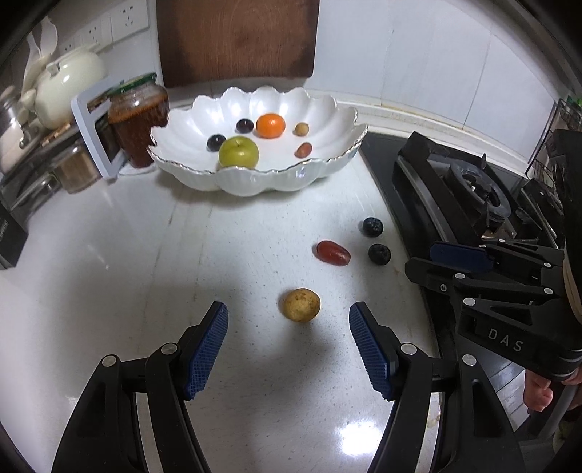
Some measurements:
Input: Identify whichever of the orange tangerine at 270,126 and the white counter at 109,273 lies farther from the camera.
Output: It would be the orange tangerine.
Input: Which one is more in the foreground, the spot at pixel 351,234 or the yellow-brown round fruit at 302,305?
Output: The yellow-brown round fruit at 302,305 is closer.
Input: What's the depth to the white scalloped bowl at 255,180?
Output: 18.4cm, roughly.
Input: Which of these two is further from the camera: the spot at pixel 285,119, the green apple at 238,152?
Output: The spot at pixel 285,119, by depth.
